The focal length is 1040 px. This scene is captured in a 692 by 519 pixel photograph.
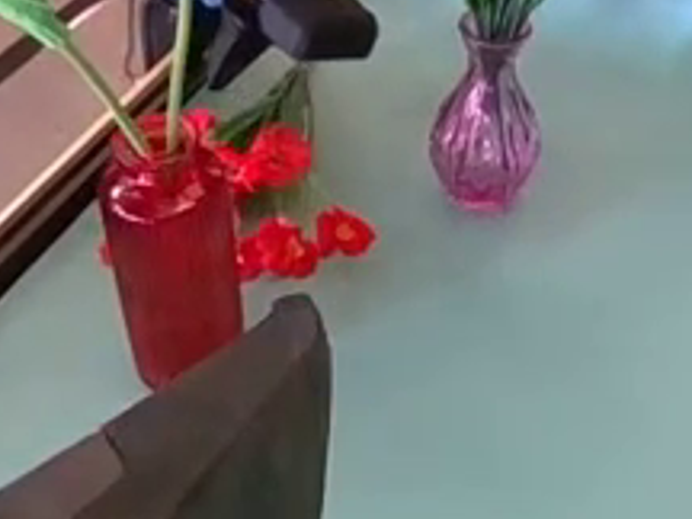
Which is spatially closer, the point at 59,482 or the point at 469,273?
the point at 59,482

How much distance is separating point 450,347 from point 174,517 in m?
0.448

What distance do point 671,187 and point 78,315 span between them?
1.079 ft

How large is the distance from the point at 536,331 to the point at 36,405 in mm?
236

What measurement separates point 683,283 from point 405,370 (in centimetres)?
15.6

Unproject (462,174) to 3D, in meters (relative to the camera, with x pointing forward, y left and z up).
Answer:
(0.558, -0.064, 0.046)

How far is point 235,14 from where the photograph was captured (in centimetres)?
56.4

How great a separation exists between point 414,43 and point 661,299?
0.857 ft

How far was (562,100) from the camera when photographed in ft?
2.101

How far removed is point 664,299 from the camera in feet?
1.722

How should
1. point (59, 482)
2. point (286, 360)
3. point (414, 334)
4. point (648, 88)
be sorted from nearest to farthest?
point (59, 482), point (286, 360), point (414, 334), point (648, 88)

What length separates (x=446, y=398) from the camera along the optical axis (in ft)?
1.598

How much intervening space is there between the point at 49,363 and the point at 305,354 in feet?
1.436

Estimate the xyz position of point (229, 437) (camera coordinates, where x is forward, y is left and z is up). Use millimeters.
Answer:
(76, 8, -12)

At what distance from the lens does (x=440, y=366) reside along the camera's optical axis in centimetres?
50.1

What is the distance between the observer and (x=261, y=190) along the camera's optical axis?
561mm

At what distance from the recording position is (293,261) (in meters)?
0.535

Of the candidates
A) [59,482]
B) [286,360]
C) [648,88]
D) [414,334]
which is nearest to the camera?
[59,482]

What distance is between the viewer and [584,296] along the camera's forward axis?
20.82 inches

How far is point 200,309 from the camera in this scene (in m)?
0.458

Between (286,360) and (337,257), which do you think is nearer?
(286,360)

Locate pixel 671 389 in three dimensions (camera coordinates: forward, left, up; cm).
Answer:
(48.6, -15.5, -6.1)
